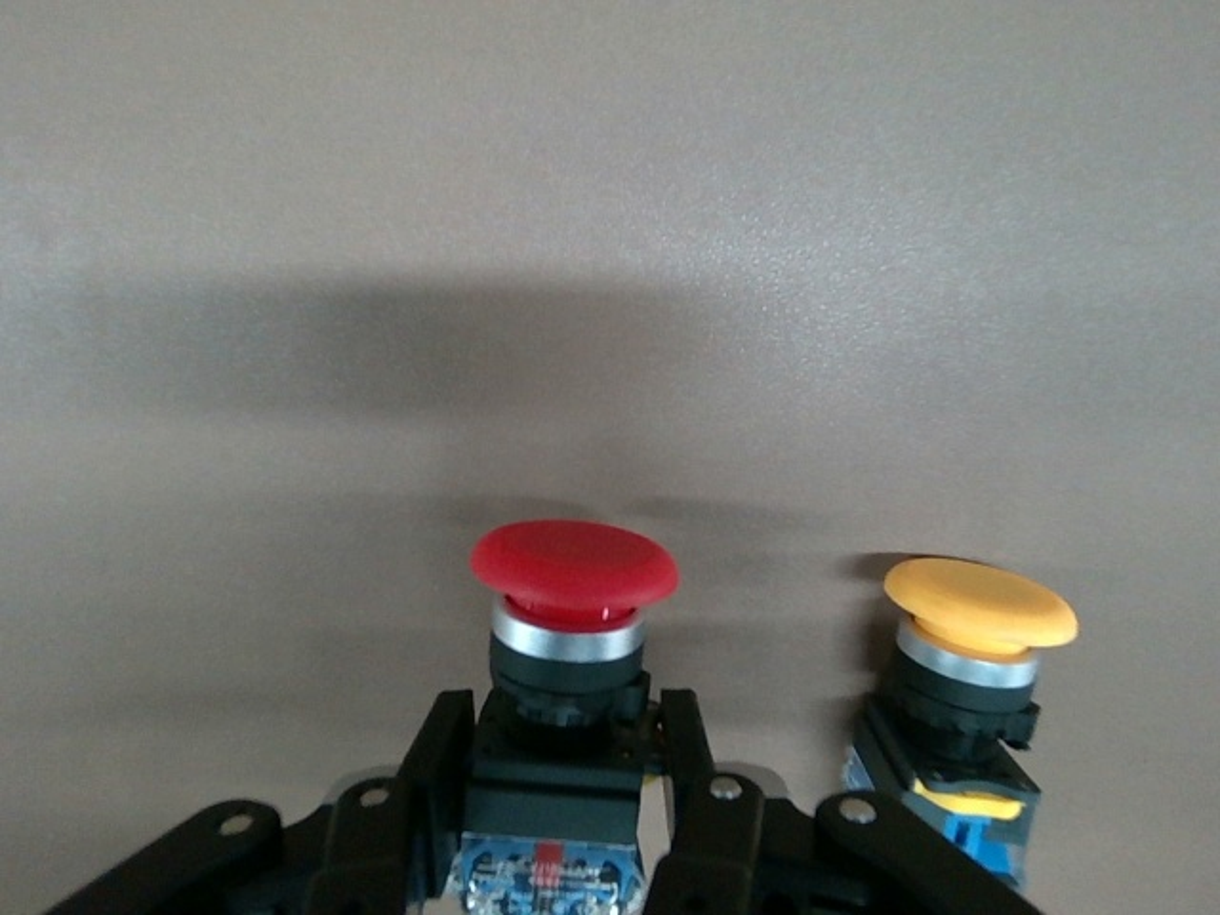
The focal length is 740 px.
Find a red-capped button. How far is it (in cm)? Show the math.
Location: (574, 576)
Edges: (477, 576), (677, 576)
Apparent size = 677 - 477 = 200 px
Real size ≈ 3.8 cm
Distance from the camera = focal length × real size / apparent size = 740 × 3.8 / 200 = 14.1 cm
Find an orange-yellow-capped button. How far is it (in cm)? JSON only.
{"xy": [980, 609], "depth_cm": 15.3}
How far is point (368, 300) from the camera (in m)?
0.168
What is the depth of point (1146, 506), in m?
0.175
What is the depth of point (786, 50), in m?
0.156
